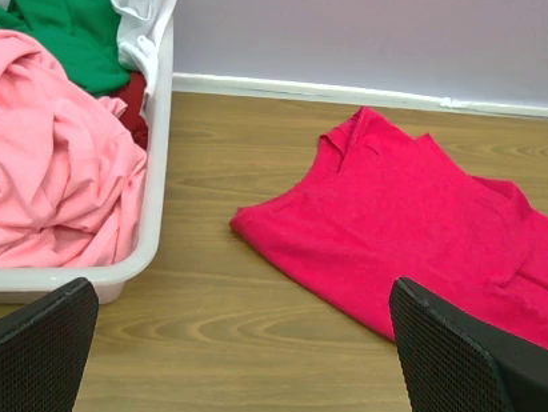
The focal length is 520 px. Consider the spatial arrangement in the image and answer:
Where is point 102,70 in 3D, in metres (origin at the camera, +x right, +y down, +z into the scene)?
(-0.152, -0.120, 0.461)

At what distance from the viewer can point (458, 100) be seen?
69.8 centimetres

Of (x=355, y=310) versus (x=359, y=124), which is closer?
(x=355, y=310)

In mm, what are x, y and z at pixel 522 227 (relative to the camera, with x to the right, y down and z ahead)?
(262, 23, 555)

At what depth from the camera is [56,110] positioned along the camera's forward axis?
0.400m

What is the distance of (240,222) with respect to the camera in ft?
1.631

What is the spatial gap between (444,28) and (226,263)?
383 mm

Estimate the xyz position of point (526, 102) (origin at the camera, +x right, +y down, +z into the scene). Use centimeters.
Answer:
(33.9, -14.0, 71.2)

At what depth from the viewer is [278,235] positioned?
0.491m

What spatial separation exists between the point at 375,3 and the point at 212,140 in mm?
239

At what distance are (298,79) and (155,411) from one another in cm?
44.0

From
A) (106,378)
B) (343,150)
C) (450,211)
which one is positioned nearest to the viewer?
(106,378)

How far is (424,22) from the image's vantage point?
0.615 metres

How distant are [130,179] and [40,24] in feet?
0.724

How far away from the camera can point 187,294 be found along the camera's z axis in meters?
0.462

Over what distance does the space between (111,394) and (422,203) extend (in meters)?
0.357

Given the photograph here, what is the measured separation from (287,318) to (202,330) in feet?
0.250

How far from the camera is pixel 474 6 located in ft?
1.971

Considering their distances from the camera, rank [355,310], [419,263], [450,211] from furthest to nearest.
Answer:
1. [450,211]
2. [419,263]
3. [355,310]

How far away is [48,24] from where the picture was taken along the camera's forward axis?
515 millimetres

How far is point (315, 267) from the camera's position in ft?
1.599

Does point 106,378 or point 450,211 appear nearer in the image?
point 106,378
